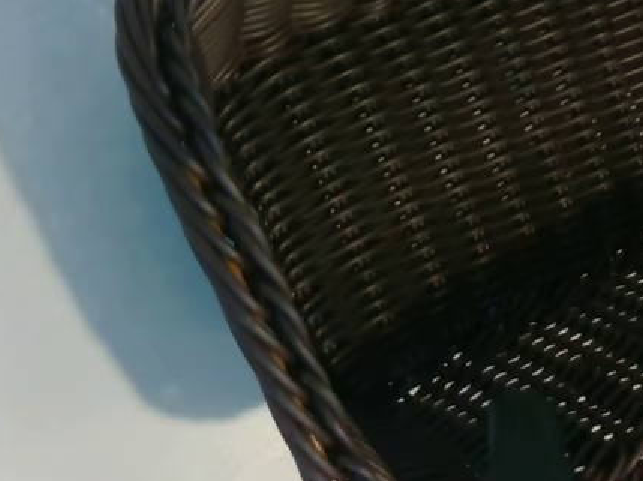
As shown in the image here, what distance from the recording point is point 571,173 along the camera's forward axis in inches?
13.27

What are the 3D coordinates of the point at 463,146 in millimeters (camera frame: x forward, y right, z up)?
(316, 59, 39)

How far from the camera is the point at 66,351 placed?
28.0 centimetres

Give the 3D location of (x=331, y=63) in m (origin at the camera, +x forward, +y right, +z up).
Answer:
(0.291, 0.004, 0.067)

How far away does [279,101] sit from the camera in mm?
284

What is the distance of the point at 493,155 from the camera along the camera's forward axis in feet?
1.057

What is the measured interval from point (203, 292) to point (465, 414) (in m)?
0.107

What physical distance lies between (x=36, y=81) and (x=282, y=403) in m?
0.138

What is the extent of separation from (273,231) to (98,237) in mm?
60

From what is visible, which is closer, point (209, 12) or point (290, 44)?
point (209, 12)

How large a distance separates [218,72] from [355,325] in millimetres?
111

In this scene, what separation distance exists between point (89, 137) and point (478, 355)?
0.558 feet

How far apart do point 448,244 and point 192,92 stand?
16.1 cm

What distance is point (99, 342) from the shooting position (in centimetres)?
28.4

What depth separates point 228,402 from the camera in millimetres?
309

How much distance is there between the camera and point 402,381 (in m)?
0.315

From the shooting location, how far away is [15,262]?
0.879 feet

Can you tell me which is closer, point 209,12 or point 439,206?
point 209,12

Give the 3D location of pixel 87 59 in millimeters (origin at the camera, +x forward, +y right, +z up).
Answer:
(265, -78, 61)

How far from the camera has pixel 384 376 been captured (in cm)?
31.4

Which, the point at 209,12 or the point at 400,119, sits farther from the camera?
the point at 400,119
